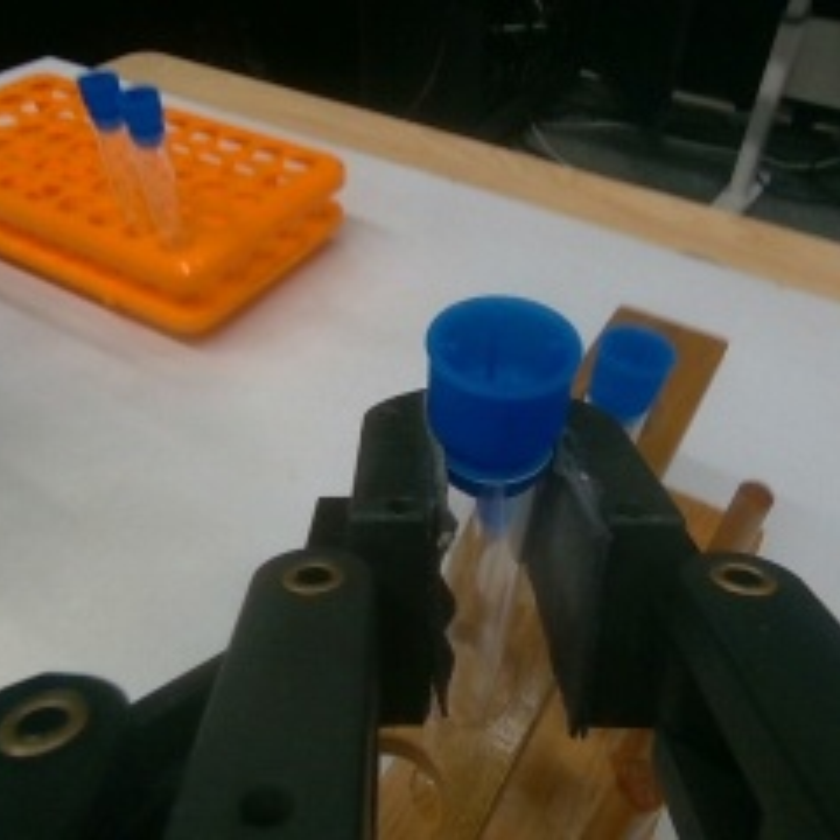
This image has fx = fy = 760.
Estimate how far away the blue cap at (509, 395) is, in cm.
6.5
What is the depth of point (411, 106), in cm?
164.2
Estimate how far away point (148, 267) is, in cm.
33.1
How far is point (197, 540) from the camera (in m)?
0.28
